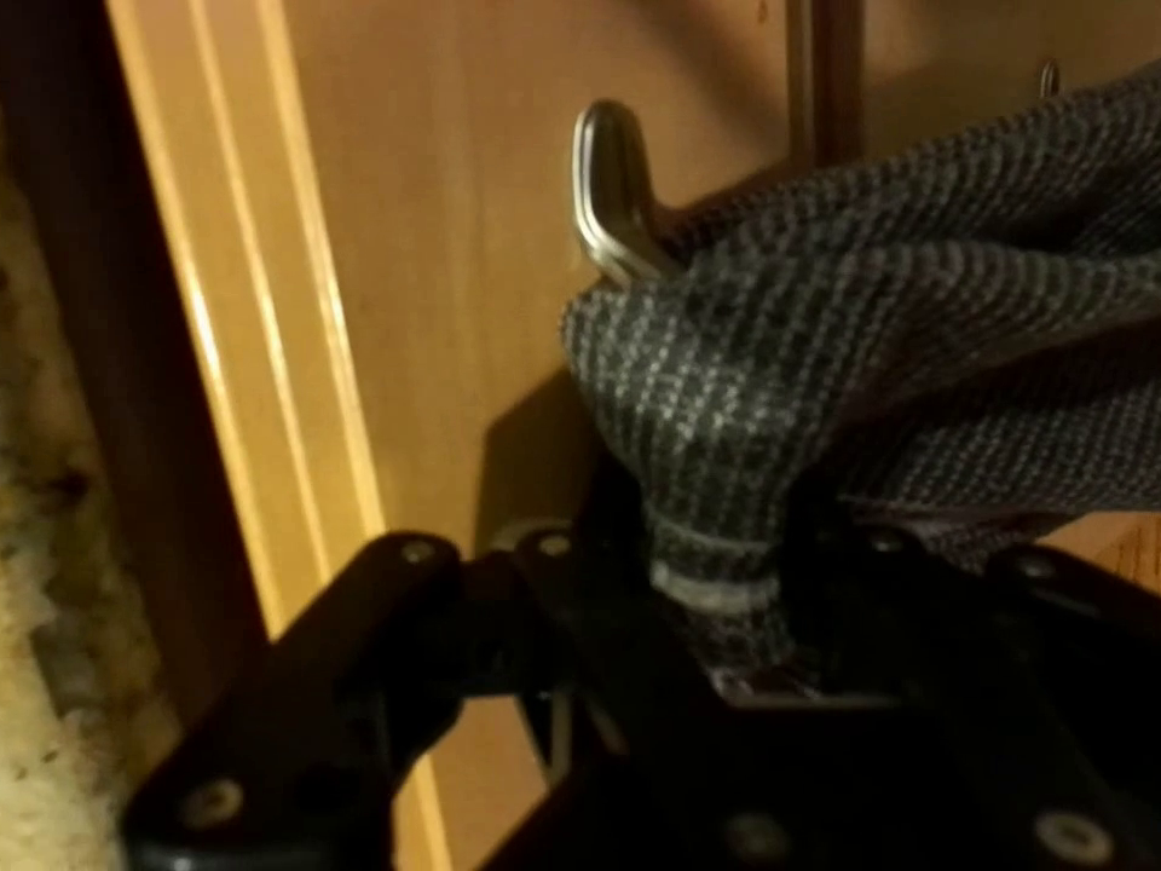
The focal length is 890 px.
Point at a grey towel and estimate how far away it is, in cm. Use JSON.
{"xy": [976, 324], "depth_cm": 13.8}
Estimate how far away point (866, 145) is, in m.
0.220
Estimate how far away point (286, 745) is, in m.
0.087
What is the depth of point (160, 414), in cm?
14.8
